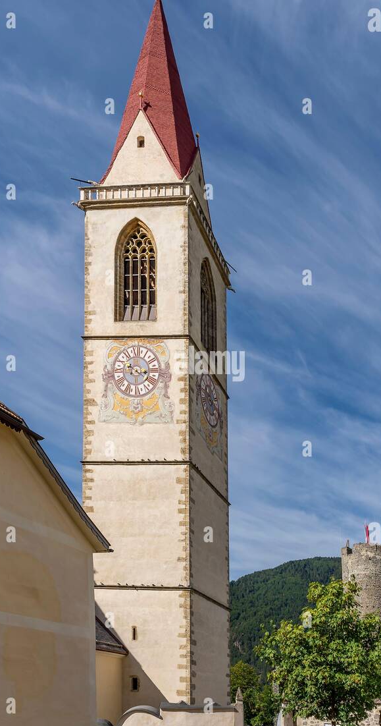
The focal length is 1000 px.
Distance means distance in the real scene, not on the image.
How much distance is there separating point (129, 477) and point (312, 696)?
48.2 feet

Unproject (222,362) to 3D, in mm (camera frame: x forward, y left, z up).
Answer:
(42816, -1383, 13)

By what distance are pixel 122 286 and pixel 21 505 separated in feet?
68.9

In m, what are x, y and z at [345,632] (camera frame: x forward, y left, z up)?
(22.15, -3.48, -6.04)

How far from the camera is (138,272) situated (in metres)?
38.0

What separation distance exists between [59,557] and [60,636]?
1.43 metres

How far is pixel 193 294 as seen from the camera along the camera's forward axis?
38.1 meters

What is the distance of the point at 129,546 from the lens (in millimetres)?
34114

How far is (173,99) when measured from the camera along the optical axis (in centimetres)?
4331

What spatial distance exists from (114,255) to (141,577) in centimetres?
1224

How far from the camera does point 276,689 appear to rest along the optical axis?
22663 mm

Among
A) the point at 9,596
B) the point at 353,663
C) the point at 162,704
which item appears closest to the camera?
the point at 9,596

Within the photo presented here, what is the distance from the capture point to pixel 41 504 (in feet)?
59.9

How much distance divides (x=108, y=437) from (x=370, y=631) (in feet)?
49.9

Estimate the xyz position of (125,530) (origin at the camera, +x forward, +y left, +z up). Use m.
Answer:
(34.35, 2.25, -5.76)

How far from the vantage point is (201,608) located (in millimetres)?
35148

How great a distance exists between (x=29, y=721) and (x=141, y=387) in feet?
65.5

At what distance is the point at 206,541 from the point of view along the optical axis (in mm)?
36712

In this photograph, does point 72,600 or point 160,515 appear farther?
point 160,515

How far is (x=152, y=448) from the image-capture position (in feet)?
115

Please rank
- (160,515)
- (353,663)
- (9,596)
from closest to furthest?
(9,596), (353,663), (160,515)

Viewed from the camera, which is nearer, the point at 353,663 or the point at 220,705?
the point at 353,663

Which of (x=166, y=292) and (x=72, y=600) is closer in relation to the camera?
(x=72, y=600)
